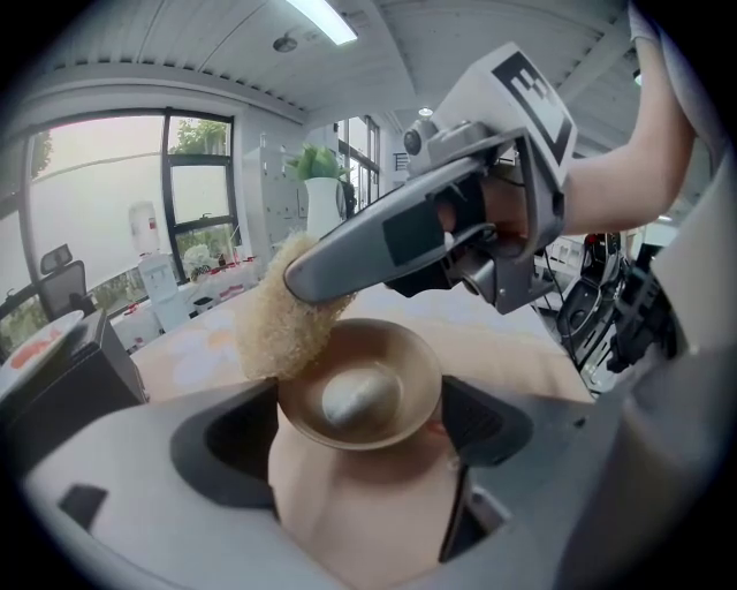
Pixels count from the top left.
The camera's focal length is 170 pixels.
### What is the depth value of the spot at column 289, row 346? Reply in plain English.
The range from the camera to the spot at column 289, row 346 is 0.105 m.

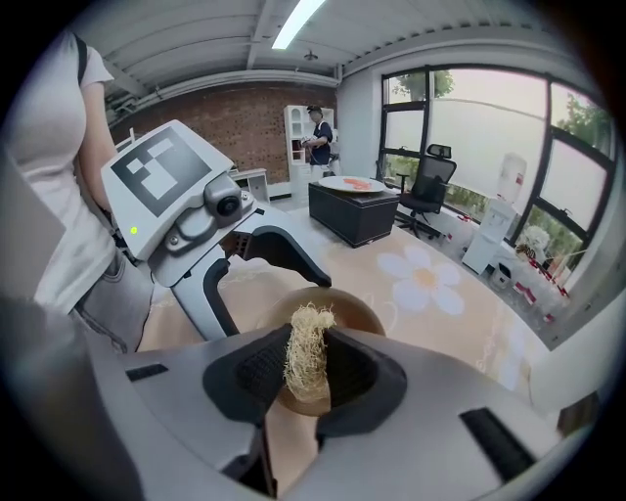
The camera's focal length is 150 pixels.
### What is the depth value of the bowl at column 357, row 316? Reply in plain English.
The range from the camera to the bowl at column 357, row 316 is 0.139 m.

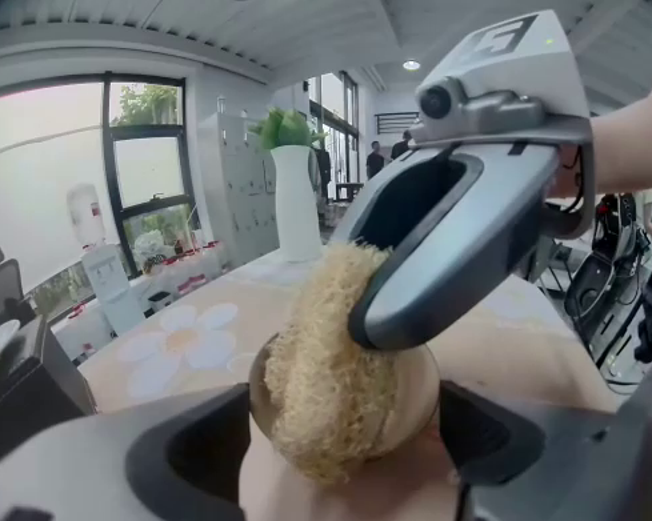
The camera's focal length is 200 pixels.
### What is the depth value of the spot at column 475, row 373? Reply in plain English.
The range from the camera to the spot at column 475, row 373 is 0.130 m.

